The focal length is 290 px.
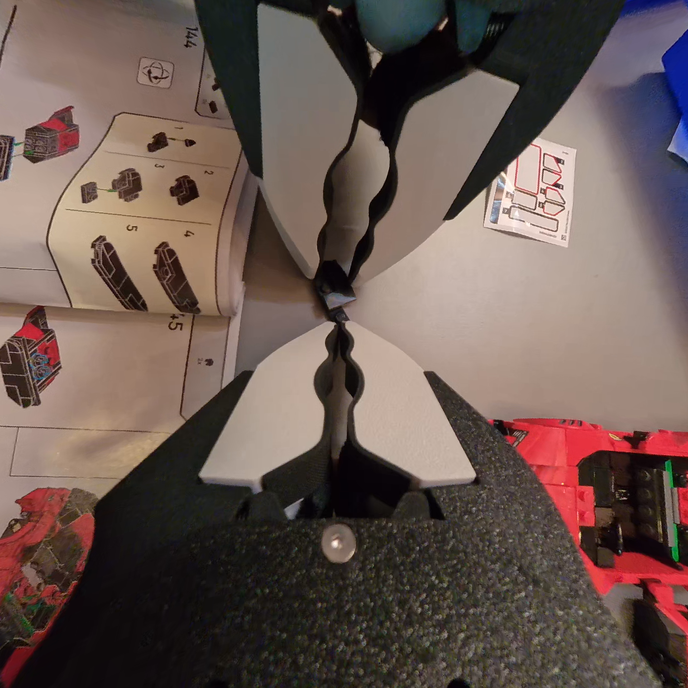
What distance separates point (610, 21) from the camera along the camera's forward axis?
0.210 ft

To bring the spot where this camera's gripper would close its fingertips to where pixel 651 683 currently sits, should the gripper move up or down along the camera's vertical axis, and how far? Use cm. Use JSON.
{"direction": "down", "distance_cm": 5.6}

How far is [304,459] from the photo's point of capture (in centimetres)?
6.8

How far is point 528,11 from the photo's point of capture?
0.063 meters

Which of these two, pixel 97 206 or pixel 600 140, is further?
pixel 600 140

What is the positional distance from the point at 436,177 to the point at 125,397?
15.6 cm

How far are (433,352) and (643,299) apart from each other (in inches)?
5.27

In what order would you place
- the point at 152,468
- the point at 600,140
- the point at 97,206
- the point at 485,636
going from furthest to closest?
the point at 600,140 > the point at 97,206 > the point at 152,468 > the point at 485,636

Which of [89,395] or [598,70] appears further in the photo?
[598,70]

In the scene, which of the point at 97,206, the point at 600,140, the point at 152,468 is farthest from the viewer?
the point at 600,140

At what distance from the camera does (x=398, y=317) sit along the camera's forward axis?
0.153 m

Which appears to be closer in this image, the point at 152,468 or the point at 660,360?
the point at 152,468

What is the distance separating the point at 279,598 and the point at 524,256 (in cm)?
18.9

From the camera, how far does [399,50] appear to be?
8.7 cm

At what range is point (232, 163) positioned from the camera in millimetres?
140

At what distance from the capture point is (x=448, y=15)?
0.073 m

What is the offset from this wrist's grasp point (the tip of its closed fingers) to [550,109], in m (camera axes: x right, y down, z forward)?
(0.057, -0.055, -0.067)

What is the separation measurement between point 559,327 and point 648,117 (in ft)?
0.530

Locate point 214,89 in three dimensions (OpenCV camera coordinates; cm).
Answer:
(-6.9, -13.5, 15.3)

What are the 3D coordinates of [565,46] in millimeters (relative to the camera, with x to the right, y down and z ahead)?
(52, -70, 68)

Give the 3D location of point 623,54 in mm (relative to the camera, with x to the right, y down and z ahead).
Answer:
(187, -194, 194)

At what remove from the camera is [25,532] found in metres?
0.120

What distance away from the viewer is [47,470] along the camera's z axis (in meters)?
0.124

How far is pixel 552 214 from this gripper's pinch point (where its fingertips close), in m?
0.145

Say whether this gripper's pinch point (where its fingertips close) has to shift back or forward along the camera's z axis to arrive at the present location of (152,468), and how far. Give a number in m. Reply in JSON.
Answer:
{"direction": "back", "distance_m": 0.079}

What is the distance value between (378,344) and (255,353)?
0.216ft

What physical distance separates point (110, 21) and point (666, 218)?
33.7cm
